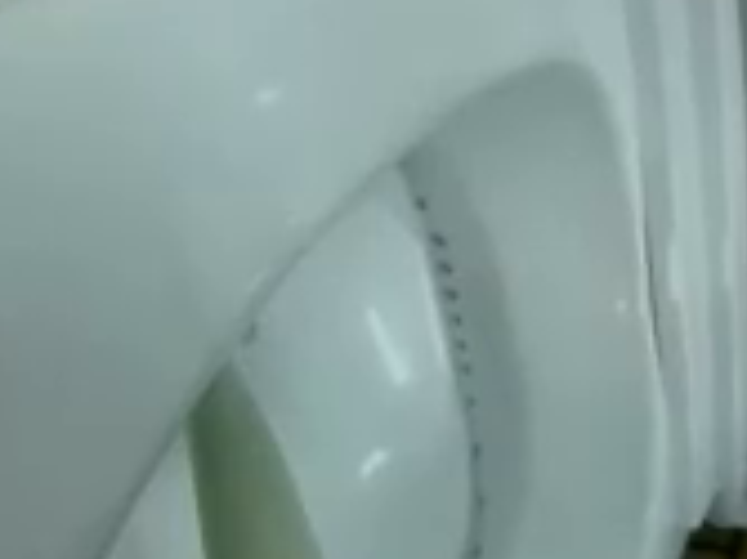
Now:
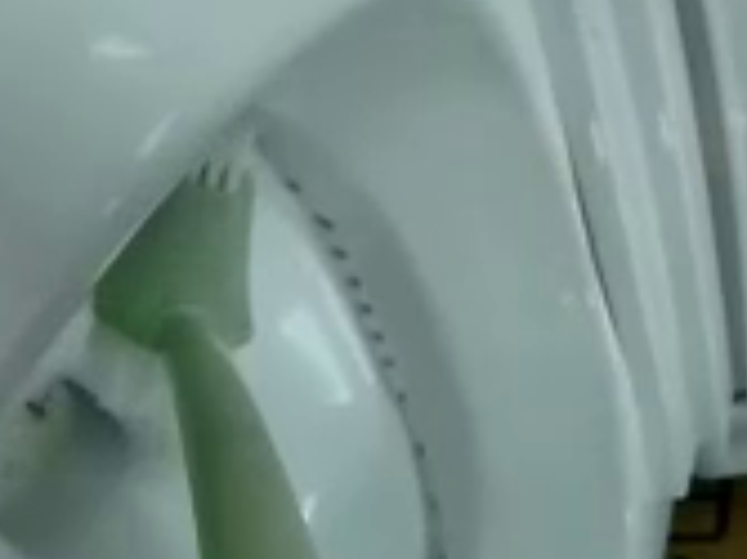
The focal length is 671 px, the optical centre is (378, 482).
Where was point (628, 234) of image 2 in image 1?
[680, 290]
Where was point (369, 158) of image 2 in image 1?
[488, 194]
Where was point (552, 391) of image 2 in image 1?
[599, 412]
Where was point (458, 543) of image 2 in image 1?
[496, 535]
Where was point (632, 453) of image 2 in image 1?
[657, 484]
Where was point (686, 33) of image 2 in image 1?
out of view
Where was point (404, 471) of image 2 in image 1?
[459, 470]
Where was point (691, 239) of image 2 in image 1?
[731, 307]
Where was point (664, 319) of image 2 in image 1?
[700, 370]
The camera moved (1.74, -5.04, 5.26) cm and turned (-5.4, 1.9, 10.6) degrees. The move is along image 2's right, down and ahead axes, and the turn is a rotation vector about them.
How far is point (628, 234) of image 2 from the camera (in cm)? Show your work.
Match in image 1: (680, 290)
Lens distortion: too large to triangulate
Depth ≈ 25.2 cm
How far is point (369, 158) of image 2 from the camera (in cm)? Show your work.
Match in image 1: (488, 194)
Lens distortion: too large to triangulate
Depth ≈ 23.5 cm
